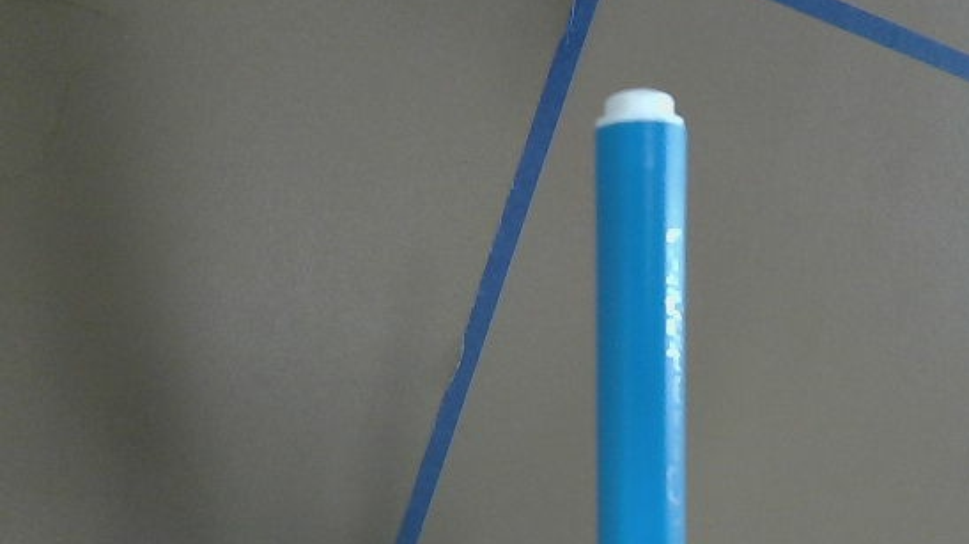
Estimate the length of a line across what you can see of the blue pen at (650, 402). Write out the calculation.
True size ≈ 1.4 cm
Endpoints: (597, 402), (682, 402)
Size in pixels = 682 - 597 = 85 px
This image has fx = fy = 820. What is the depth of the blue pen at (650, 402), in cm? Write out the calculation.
Depth = focal length · true size / size in pixels = 820 · 1.4 / 85 = 13.5 cm
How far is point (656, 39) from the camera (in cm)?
33.8
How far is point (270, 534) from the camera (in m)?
0.384
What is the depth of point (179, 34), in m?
0.295
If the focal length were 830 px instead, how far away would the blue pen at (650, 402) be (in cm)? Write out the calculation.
Depth = focal length · true size / size in pixels = 830 · 1.4 / 85 = 13.7 cm
